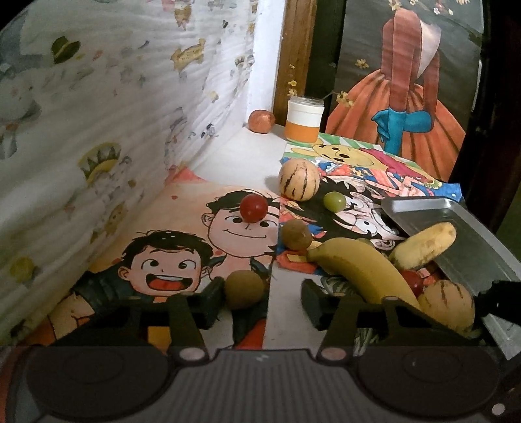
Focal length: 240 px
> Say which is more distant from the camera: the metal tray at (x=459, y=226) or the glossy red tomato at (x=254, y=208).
The metal tray is further away.
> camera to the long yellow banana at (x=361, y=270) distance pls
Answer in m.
It's about 0.163 m away.
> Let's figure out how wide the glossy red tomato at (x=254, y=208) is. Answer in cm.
Around 3.0 cm across.
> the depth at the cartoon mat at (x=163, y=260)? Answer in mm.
The cartoon mat at (x=163, y=260) sits about 184 mm away.
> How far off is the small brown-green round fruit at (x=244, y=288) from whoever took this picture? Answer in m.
Around 0.148 m.
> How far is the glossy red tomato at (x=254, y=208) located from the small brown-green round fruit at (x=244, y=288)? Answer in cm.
Looks like 10.6 cm.
